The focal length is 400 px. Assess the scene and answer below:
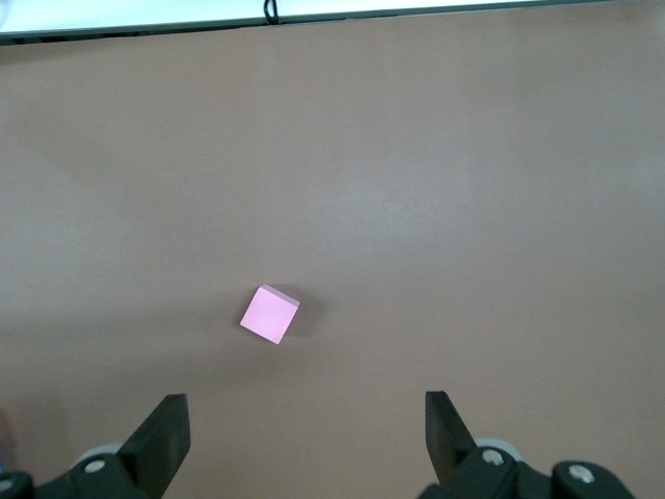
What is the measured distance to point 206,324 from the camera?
62.3cm

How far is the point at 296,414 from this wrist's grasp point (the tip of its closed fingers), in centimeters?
51.0

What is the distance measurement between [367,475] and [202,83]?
66.9 centimetres

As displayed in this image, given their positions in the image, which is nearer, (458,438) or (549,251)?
(458,438)

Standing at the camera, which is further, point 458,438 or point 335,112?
point 335,112

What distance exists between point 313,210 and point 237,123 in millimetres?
179

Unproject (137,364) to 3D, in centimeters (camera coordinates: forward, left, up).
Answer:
(62.2, 30.7, -17.6)

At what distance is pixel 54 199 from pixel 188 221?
0.687 feet

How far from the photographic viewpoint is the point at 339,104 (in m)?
0.626

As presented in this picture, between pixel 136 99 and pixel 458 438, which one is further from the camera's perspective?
pixel 136 99

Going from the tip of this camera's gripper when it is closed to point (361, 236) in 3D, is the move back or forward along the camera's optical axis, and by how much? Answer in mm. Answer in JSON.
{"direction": "forward", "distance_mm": 466}

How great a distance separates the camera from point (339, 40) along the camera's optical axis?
0.625 m

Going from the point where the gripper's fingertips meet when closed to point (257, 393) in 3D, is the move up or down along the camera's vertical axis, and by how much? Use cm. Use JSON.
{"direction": "down", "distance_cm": 16.3}

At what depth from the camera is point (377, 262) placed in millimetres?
632

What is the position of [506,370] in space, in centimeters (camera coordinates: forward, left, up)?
(64.0, -27.4, -19.1)

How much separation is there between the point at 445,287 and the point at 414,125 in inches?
10.23

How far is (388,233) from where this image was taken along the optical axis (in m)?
0.631

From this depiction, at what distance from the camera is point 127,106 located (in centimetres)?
61.6

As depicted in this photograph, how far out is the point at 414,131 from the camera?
63.0 cm

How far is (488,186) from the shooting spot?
63.5cm

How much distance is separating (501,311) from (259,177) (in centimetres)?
43.7

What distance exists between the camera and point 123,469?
0.102 m

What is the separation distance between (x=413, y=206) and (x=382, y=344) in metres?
0.223

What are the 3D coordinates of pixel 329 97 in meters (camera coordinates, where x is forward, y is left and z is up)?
(0.625, 0.008, 0.240)

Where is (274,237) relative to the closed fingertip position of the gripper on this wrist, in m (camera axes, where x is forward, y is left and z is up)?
(0.462, 0.083, 0.081)
